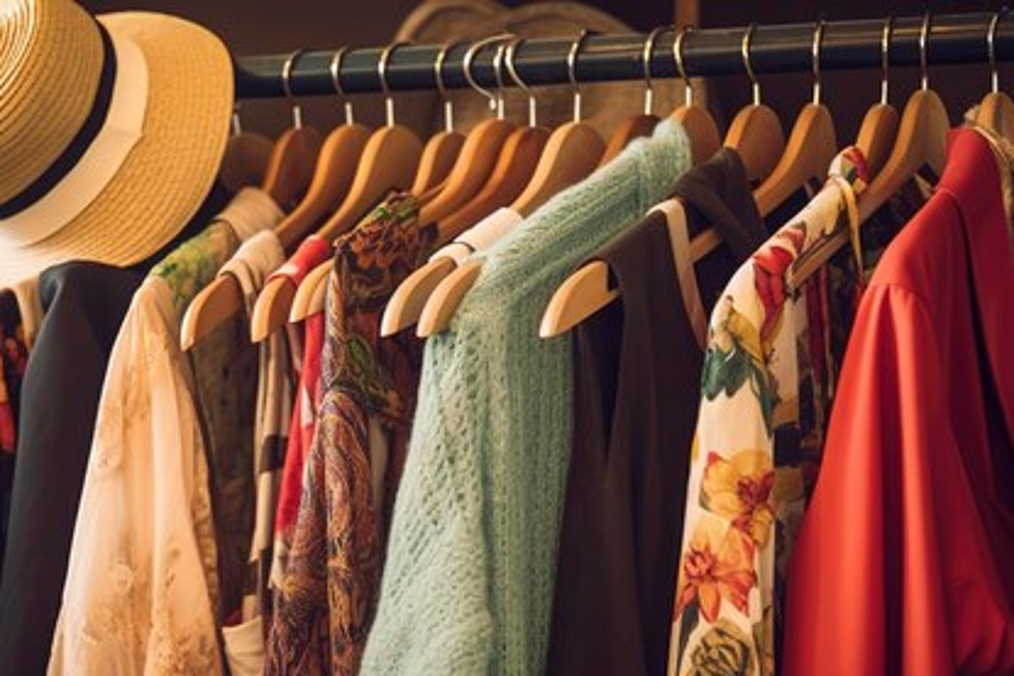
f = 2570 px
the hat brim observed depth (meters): 2.2
